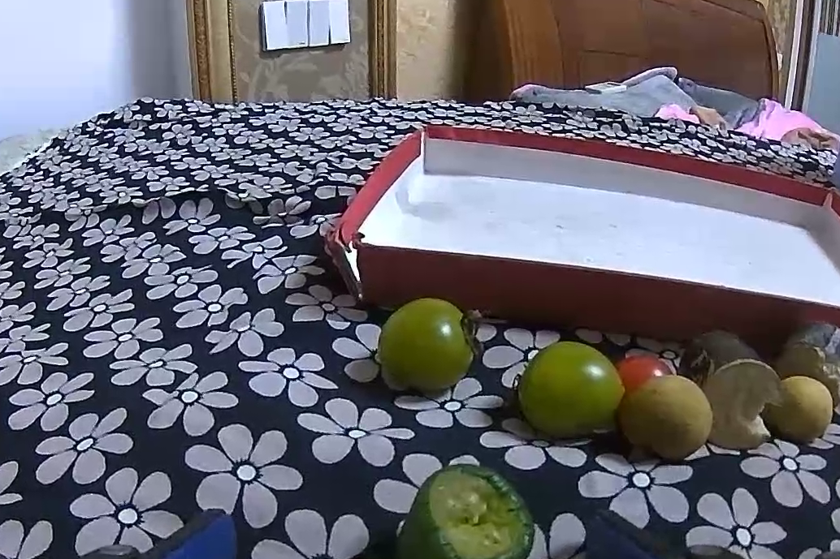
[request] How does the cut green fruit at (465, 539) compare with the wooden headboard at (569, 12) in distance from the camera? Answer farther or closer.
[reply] closer
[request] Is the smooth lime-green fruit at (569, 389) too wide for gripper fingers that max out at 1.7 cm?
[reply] yes
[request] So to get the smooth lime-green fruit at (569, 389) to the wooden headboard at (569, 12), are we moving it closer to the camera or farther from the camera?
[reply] farther
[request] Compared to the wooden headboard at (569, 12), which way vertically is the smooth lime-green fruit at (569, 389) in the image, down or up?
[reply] down
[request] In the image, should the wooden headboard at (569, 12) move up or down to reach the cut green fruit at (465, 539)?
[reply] down
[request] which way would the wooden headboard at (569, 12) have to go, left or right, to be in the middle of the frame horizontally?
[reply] left
